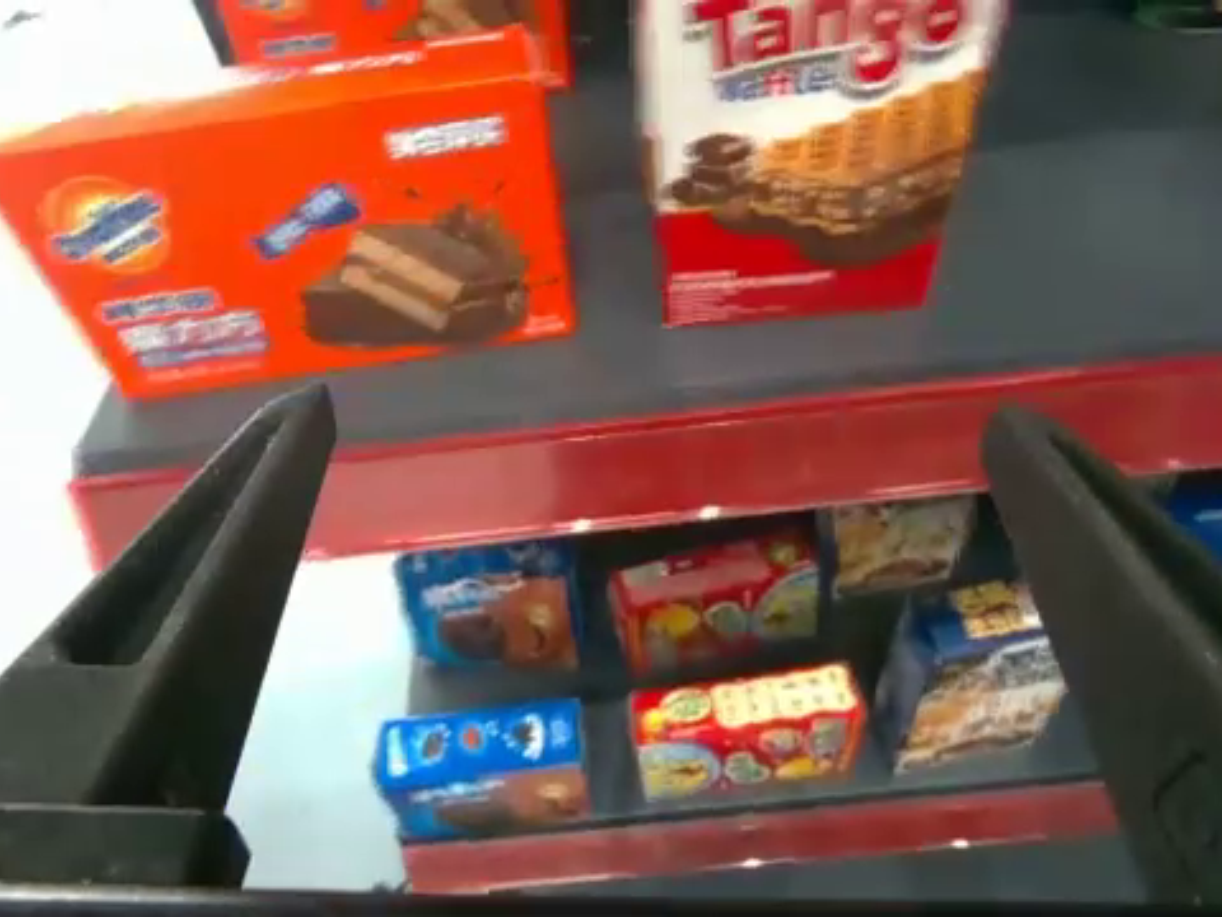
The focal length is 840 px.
1. In camera-relative terms, what left/right, up/down and forward/back movement carries the orange box at x=294, y=225 to the position of the red-and-white box at x=808, y=92?
1. 153 millimeters to the left, 32 millimeters down, 19 millimeters back
2. 153 millimeters to the right, 32 millimeters down, 19 millimeters back
3. 153 millimeters to the right, 32 millimeters up, 19 millimeters back
4. 153 millimeters to the left, 32 millimeters up, 19 millimeters back
3
2. In camera-relative terms, what left/right, up/down and forward/back movement carries the blue box at x=479, y=773 to the position of the orange box at x=294, y=225?
1. 25 millimeters to the left, 257 millimeters up, 246 millimeters back
2. 25 millimeters to the right, 257 millimeters up, 246 millimeters back
3. 25 millimeters to the left, 257 millimeters down, 246 millimeters back
4. 25 millimeters to the right, 257 millimeters down, 246 millimeters back
1
3. Is the orange box at x=294, y=225 narrow enough relative to a 200 millimeters gripper opening?
1. Yes
2. No
1
